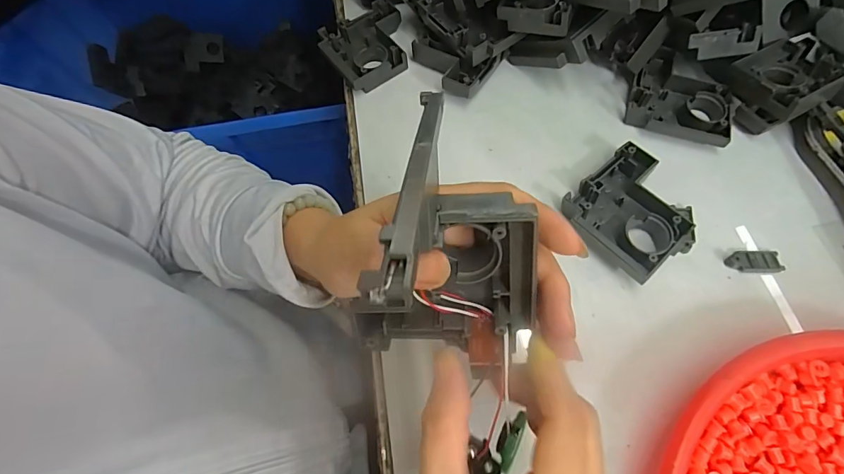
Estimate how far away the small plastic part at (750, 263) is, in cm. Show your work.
Opposite edges: (724, 264), (782, 264)
Physical span ~ 4.0 cm
Span in the image = 782 - 724 = 58 px
Focal length ~ 420 px
Distance = focal length * physical span / span in the image = 420 * 4.0 / 58 = 29.0 cm
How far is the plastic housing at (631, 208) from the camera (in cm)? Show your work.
Opposite edges: (610, 158), (686, 253)
Physical span ~ 8.8 cm
Span in the image = sqrt((686 - 610)**2 + (253 - 158)**2) = 122 px
Distance = focal length * physical span / span in the image = 420 * 8.8 / 122 = 30.3 cm
